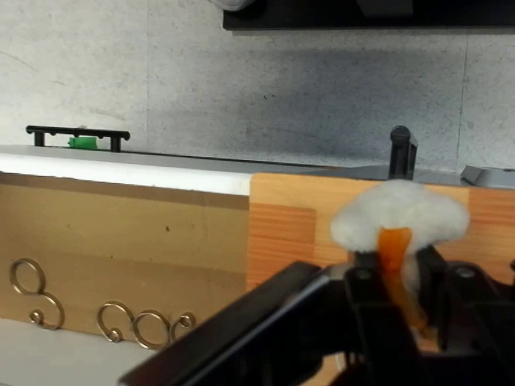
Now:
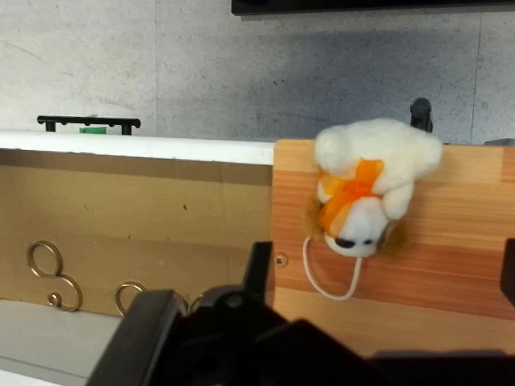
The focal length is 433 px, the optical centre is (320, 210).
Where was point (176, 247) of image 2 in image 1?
[158, 268]
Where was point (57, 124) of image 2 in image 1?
[46, 135]
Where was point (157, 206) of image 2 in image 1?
[140, 227]
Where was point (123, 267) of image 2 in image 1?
[105, 286]
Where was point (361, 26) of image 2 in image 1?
[351, 45]
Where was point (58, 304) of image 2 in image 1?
[40, 322]
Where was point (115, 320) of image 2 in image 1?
[97, 338]
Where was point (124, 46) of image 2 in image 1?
[116, 57]
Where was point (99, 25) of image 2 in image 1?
[91, 36]
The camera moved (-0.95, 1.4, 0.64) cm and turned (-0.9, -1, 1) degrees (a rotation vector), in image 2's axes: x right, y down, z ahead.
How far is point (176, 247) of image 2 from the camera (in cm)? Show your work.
Match in image 1: (158, 268)
Lens distortion: small
Without the rotation = (158, 268) rotated by (0.9, 1, -1) degrees = (168, 263)
Parallax in y = 263 − 247 = 16 px
Pixels from centre = 263 − 210 = 53 px
Depth = (focal length × move down − pixels from centre × move ahead) ÷ parallax = (433 × 1.4 − 53 × 0.64) ÷ 16 = (606.2 − 33.92) ÷ 16 = 572.28 ÷ 16 = 35.8 cm
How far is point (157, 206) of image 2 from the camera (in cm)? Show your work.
Match in image 1: (140, 227)
Lens distortion: small
Without the rotation = (140, 227) rotated by (0.9, 1, -1) degrees = (149, 223)
Parallax in y = 223 − 206 = 17 px
Pixels from centre = 223 − 210 = 13 px
Depth = (focal length × move down − pixels from centre × move ahead) ÷ parallax = (433 × 1.4 − 13 × 0.64) ÷ 17 = (606.2 − 8.32) ÷ 17 = 597.88 ÷ 17 = 35.2 cm
